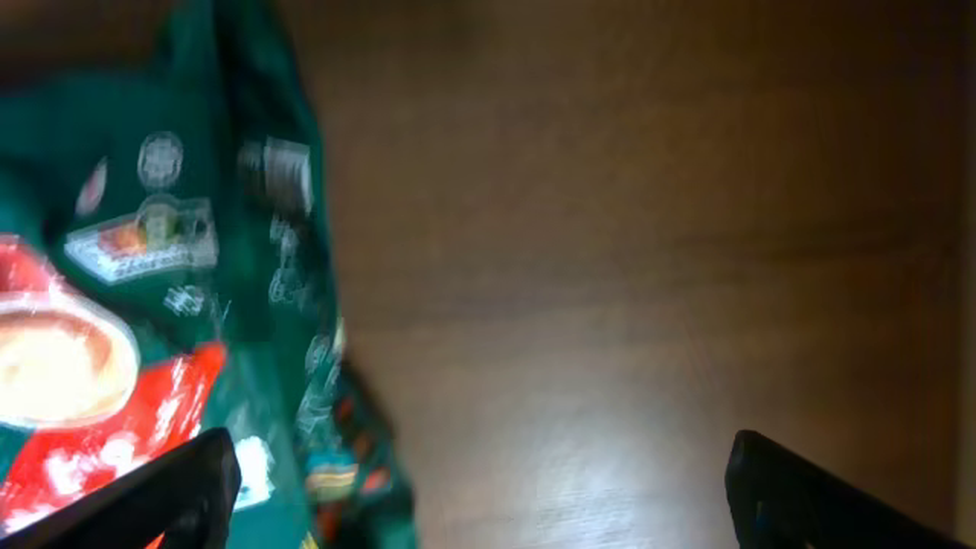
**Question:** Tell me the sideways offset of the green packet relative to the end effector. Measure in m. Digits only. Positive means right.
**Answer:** -0.091

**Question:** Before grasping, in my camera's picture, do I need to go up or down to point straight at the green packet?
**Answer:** up

